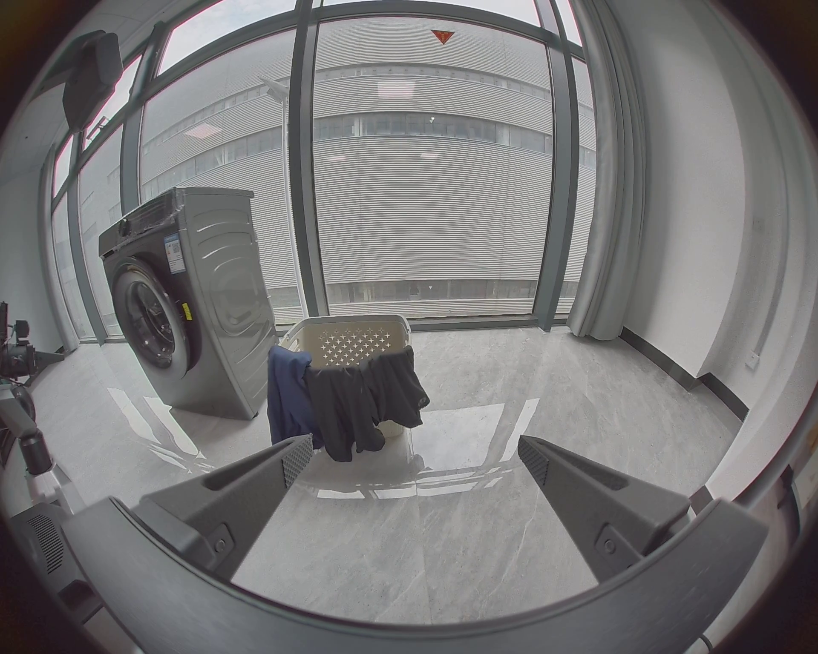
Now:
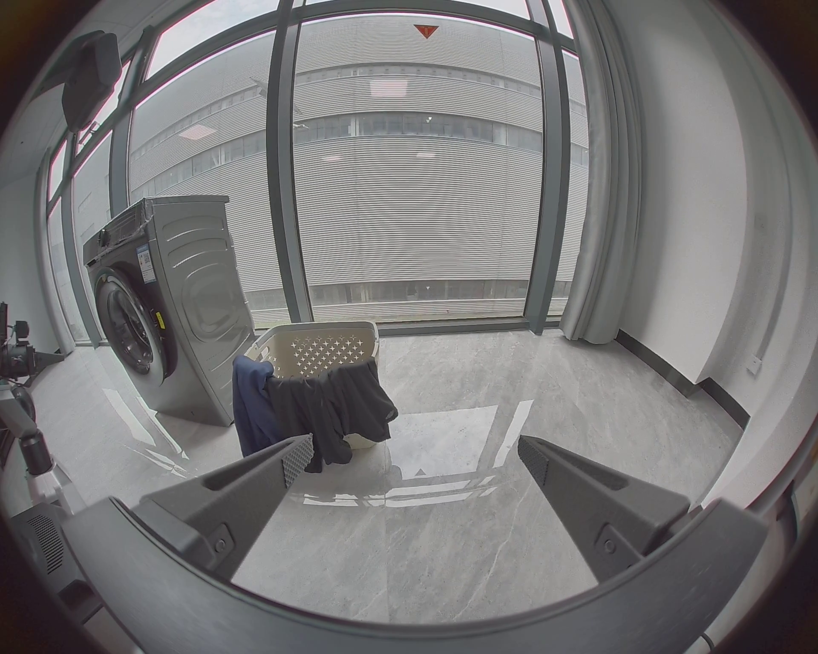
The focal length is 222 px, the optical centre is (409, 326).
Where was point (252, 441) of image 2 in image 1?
[283, 432]
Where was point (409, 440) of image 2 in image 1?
[434, 428]
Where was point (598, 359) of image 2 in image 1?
[604, 354]
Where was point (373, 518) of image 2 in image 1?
[406, 502]
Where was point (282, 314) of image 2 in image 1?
[298, 310]
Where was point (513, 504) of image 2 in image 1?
[535, 485]
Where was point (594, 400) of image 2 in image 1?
[602, 392]
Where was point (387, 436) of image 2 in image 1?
[419, 422]
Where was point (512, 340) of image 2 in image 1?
[523, 336]
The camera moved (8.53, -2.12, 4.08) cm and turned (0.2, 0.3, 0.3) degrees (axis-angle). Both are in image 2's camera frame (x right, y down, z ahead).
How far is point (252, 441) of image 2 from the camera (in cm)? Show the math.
Same point in image 1: (283, 432)
Lens distortion: too large to triangulate
Estimated depth ~ 51.1 cm
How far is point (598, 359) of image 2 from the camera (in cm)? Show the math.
Same point in image 1: (604, 354)
Lens distortion: too large to triangulate
Estimated depth ~ 105.6 cm
